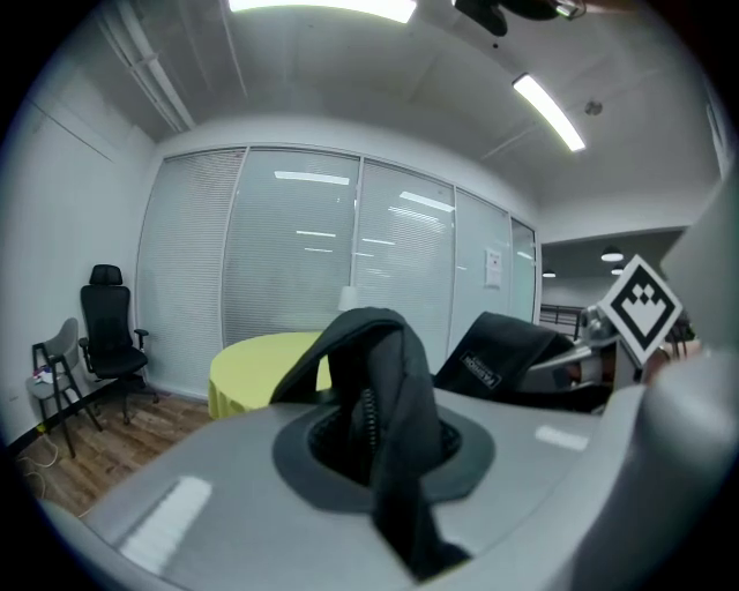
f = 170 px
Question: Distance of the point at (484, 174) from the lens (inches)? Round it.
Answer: 74 inches

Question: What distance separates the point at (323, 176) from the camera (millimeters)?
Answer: 1325 millimeters

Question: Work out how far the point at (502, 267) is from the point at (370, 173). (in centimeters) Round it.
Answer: 202 centimeters

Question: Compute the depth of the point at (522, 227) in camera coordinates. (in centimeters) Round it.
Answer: 224 centimeters

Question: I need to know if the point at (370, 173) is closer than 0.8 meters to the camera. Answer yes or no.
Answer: no

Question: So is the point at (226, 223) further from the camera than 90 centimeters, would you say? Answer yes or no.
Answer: yes

